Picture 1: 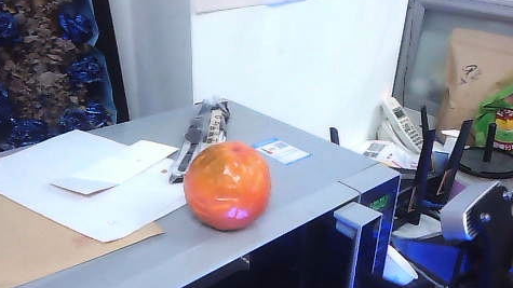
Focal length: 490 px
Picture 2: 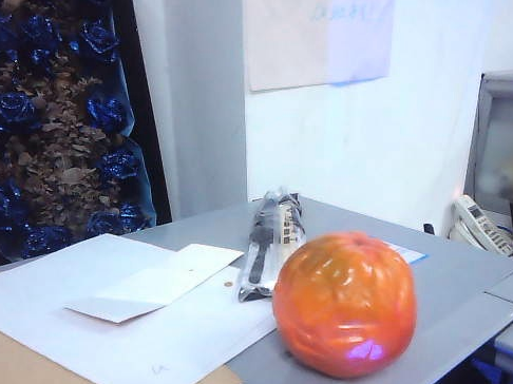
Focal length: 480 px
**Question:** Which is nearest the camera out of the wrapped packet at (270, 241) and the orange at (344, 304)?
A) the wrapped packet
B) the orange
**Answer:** B)

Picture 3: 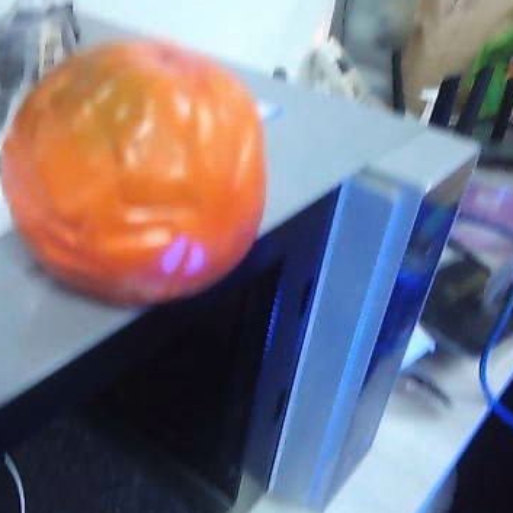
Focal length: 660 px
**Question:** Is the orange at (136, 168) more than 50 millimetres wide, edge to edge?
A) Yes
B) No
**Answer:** A)

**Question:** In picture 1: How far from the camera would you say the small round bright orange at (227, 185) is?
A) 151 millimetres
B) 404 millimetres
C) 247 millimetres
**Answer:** B)

